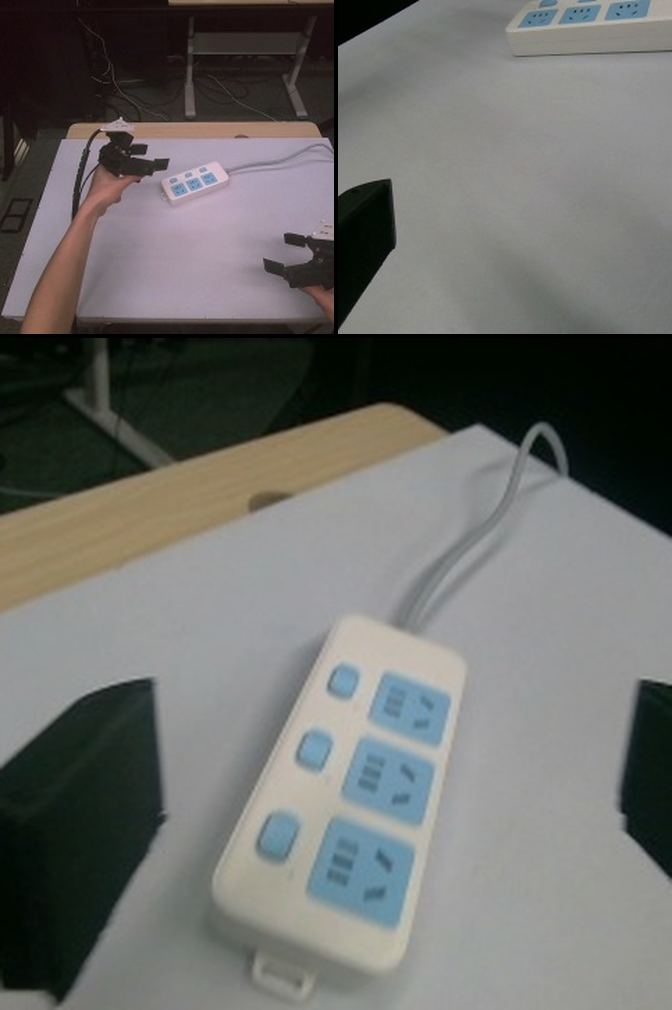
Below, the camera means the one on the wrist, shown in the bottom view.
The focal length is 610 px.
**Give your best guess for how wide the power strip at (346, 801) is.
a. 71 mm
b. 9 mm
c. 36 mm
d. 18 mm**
a.

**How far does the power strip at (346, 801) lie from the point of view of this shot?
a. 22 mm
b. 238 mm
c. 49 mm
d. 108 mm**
b.

